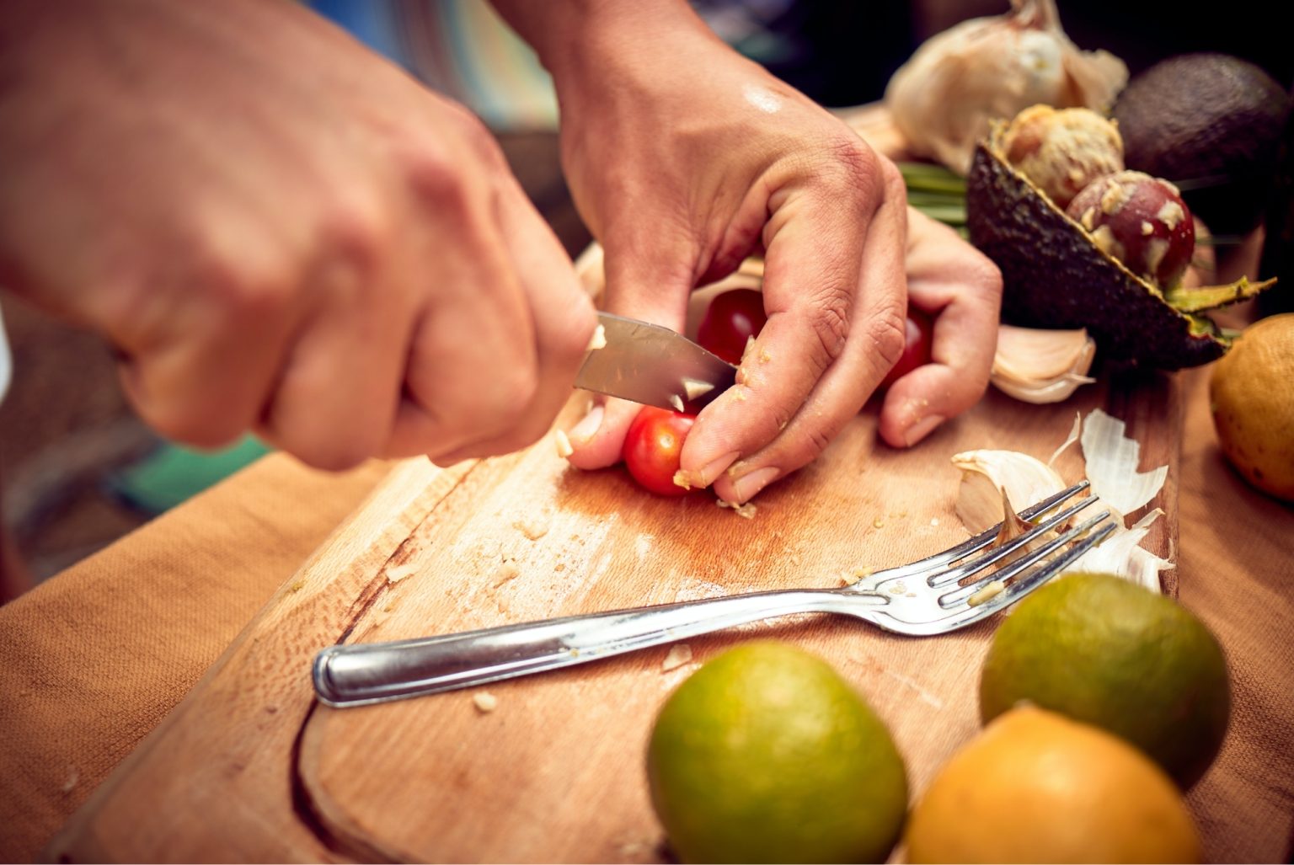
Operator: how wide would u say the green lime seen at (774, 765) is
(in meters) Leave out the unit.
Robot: 0.049
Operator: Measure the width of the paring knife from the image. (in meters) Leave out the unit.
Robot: 0.022
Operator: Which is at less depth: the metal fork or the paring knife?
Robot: metal fork
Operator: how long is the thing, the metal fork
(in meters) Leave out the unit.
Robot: 0.193
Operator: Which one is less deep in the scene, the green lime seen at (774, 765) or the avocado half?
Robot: green lime
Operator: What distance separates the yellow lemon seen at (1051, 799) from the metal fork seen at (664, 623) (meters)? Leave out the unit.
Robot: 0.099
